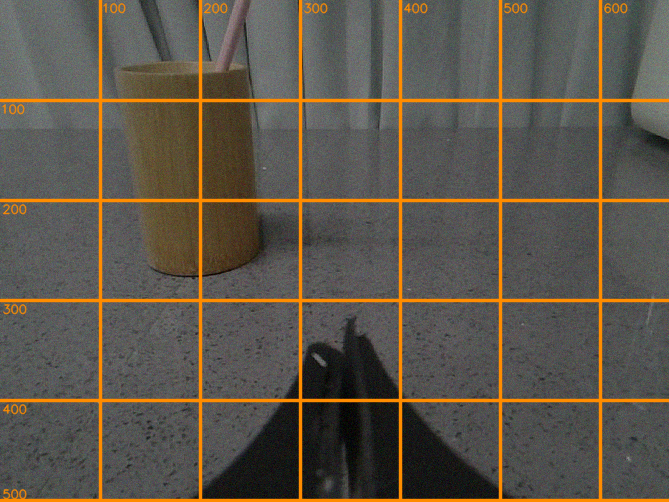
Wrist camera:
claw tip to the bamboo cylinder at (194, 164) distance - 230 millimetres
